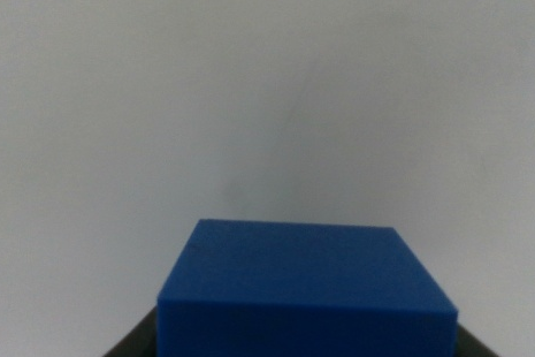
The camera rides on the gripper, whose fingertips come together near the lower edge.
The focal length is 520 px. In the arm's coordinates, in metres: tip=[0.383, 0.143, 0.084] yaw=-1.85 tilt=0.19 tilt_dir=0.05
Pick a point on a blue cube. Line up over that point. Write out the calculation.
Blue cube: at (306, 311)
Where the gripper would land: (293, 343)
Error right in the image ≈ 0.002 m
Error up in the image ≈ 0.015 m
Image right, in the arm's axes = (cos(yaw), sin(yaw)) = (cos(-1.85), sin(-1.85)) = (-0.276, -0.961)
Image up, in the arm's axes = (-sin(yaw), cos(yaw)) = (0.961, -0.276)
Move = error right × image right + error up × image up = 0.002 × (-0.276, -0.961) + 0.015 × (0.961, -0.276) = (0.014, -0.006) m
Target = tip + move = (0.383, 0.143) + (0.014, -0.006) = (0.397, 0.137) m
Distance to move = √(0.014² + (-0.006)²) = 0.015 m
Already lined up (within 0.02 m)? 0.015 < 0.02, so yes
